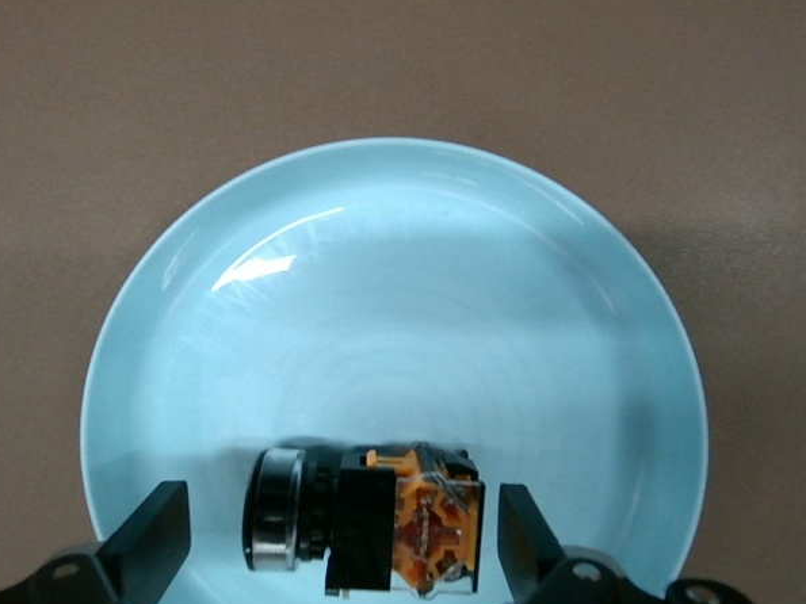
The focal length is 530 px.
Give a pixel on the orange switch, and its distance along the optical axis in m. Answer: <366, 536>, 0.15 m
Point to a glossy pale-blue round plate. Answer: <386, 297>
